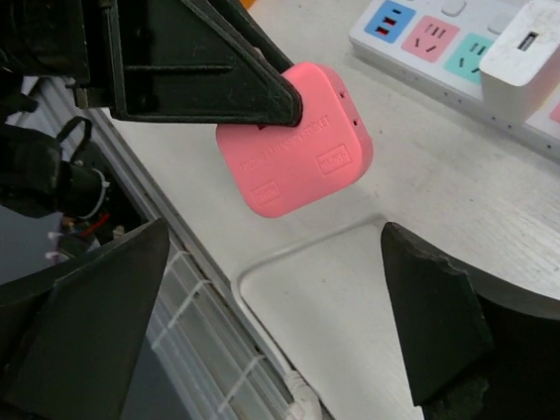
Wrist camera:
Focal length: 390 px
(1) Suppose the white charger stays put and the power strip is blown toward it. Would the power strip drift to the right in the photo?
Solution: yes
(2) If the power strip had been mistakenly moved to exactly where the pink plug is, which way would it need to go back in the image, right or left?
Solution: right
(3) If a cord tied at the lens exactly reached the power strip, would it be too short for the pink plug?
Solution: no
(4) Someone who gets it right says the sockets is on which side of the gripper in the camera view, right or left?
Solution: right
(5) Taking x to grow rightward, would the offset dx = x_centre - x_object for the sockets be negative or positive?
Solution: negative
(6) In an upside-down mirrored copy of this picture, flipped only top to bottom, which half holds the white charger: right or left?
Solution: right
